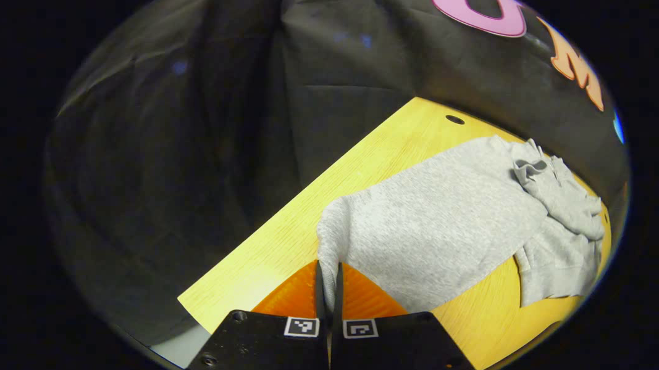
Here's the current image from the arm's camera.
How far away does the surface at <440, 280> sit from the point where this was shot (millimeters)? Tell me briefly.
Roughly 130 millimeters from the viewpoint.
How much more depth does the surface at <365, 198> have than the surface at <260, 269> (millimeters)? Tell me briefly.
58 millimeters, approximately.
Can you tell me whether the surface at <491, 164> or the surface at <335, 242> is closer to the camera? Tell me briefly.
The surface at <335, 242> is in front.
